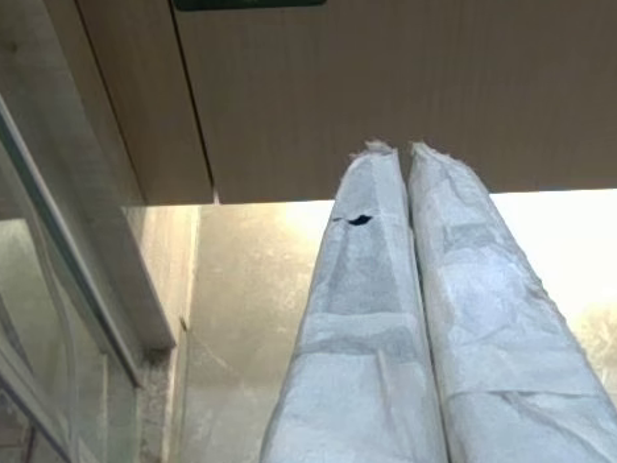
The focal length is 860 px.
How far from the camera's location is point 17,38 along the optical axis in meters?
0.521

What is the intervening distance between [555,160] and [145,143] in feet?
1.118

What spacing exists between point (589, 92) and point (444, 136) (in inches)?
4.61

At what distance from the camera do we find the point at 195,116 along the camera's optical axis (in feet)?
2.179

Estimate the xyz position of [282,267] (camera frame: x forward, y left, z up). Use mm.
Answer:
(983, 29, -42)

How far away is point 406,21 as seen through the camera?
1.925ft

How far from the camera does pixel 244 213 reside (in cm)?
102.8

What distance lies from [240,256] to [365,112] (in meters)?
0.376

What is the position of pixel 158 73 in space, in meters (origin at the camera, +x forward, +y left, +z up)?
(0.625, 0.109, 0.115)

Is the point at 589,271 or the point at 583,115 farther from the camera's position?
the point at 589,271

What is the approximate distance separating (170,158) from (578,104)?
1.082ft

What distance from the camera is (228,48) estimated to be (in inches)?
23.89

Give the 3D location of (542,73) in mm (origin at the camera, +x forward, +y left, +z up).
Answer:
(628, -175, 117)

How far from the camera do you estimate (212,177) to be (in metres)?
0.729

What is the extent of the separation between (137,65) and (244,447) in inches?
16.47

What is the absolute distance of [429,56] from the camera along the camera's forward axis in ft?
2.011

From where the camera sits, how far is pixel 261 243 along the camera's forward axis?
3.300 ft

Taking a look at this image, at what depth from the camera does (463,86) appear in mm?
639

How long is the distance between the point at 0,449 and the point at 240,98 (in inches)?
17.45
